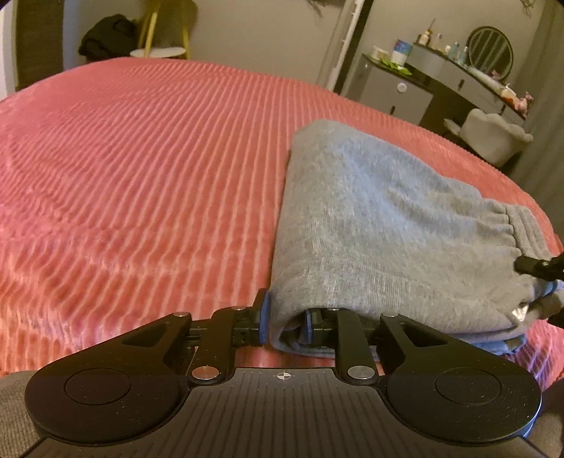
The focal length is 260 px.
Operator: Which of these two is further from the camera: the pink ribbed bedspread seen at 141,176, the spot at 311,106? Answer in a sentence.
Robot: Between the pink ribbed bedspread seen at 141,176 and the spot at 311,106, the object deeper in the scene is the spot at 311,106.
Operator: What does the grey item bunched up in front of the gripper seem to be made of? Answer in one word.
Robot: Fabric
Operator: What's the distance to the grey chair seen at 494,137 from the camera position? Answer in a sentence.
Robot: From the viewpoint of this photo, the grey chair seen at 494,137 is 106.5 centimetres away.
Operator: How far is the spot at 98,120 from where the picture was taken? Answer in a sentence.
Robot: The camera sees the spot at 98,120 at a depth of 29.3 centimetres.
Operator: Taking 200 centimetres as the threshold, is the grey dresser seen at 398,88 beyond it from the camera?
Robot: no
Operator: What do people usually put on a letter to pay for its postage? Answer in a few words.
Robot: A postage stamp
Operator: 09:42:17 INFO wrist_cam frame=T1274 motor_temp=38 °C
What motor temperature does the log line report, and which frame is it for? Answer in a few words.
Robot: 38 °C, frame T1274
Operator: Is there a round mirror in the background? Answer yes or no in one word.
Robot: Yes
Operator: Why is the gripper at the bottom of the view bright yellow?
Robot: The gripper at the bottom is actually black, not bright yellow.
